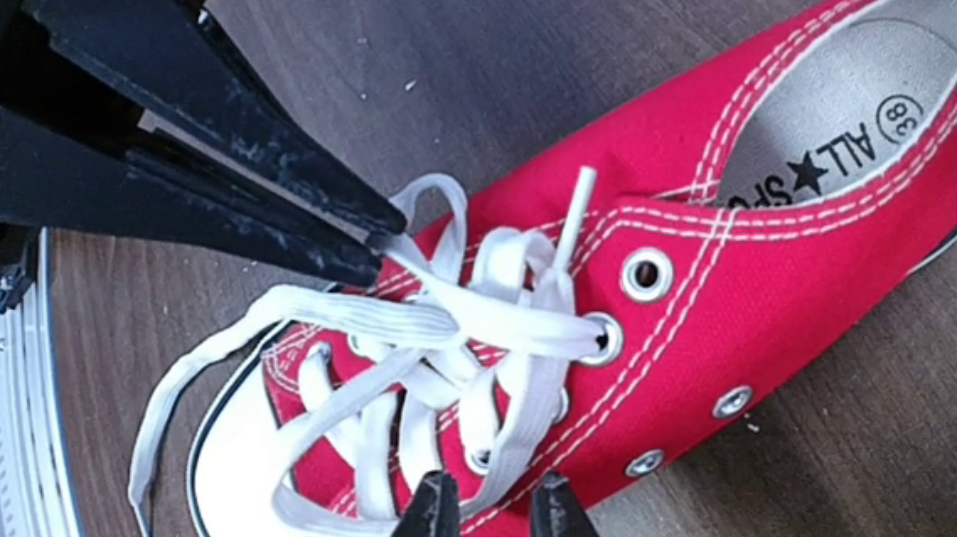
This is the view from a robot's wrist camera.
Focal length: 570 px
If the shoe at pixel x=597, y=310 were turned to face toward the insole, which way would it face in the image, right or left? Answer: Right
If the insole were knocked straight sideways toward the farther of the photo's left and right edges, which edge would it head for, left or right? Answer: Left
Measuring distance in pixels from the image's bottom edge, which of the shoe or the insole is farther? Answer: The insole
